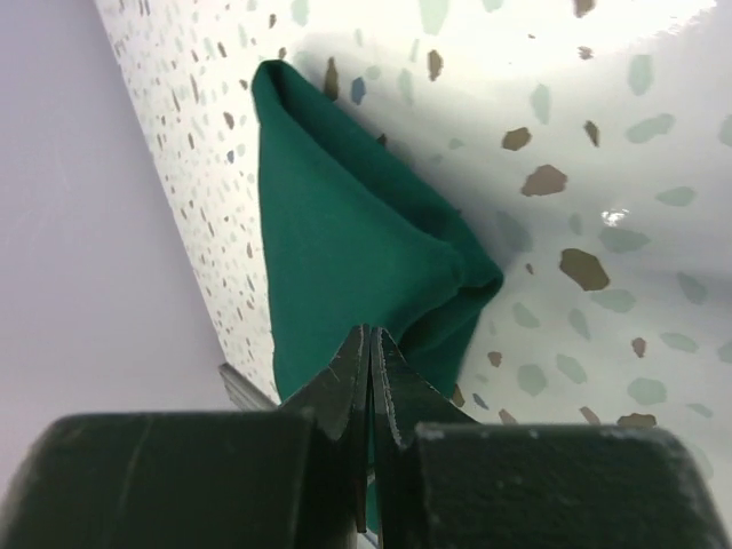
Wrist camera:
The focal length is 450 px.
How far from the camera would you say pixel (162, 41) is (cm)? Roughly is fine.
About 46 cm from the camera.
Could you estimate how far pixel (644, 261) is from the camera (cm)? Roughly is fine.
About 16 cm.
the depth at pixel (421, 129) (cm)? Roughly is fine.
Depth: 22 cm.
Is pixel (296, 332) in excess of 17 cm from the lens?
yes
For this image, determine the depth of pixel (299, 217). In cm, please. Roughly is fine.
It's about 25 cm away.
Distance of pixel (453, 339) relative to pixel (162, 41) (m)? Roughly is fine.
I'd say 0.44 m.
